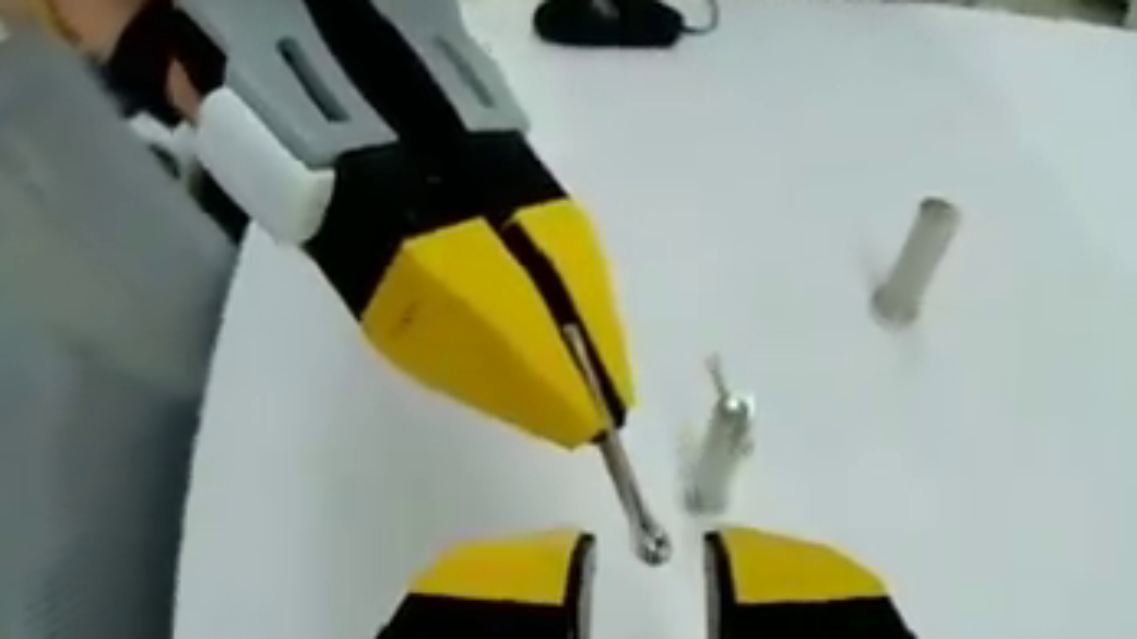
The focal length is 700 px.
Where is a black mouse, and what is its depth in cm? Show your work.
Location: (588, 14)
Edge pixels: (535, 10), (682, 19)
Size in pixels = √((682 − 535)² + (19 − 10)²) = 147 px
True size ≈ 10.8 cm
Depth = focal length × true size / size in pixels = 700 × 10.8 / 147 = 51.4 cm
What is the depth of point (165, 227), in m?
0.288
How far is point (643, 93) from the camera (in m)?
0.449
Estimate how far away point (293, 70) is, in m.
0.126
